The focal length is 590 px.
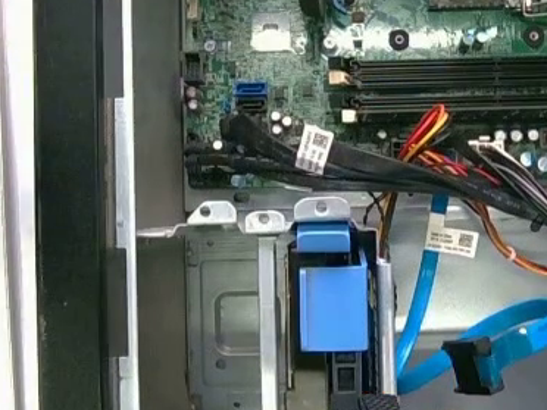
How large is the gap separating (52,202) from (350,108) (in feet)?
0.576

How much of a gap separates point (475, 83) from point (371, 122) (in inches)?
2.36

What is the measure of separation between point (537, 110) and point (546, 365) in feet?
0.481

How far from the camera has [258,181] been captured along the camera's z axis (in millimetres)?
325

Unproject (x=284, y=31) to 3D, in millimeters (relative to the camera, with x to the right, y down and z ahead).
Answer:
(6, -97, 325)

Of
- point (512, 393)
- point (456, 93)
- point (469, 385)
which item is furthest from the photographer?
point (512, 393)

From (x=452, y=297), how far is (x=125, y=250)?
21.7cm

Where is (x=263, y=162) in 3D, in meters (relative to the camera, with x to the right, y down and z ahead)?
(-0.004, -0.019, 0.266)

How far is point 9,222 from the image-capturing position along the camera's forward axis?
36.0 centimetres

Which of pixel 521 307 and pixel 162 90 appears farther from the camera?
pixel 162 90

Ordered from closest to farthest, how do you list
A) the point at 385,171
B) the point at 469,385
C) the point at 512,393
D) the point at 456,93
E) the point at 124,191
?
the point at 124,191, the point at 469,385, the point at 385,171, the point at 456,93, the point at 512,393

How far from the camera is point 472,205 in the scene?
274mm

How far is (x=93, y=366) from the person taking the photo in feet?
0.560

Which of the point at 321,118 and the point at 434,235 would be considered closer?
the point at 434,235

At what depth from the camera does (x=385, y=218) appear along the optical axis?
10.66 inches

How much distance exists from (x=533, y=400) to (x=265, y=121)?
222 mm

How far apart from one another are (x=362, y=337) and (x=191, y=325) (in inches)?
7.07

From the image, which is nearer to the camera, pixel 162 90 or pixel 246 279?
pixel 162 90

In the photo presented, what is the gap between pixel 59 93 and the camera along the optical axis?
17.2 cm

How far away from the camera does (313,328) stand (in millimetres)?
182

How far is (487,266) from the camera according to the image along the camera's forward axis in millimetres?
329

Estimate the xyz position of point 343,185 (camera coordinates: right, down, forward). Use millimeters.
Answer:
(31, -9, 259)

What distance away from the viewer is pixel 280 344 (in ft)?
0.624
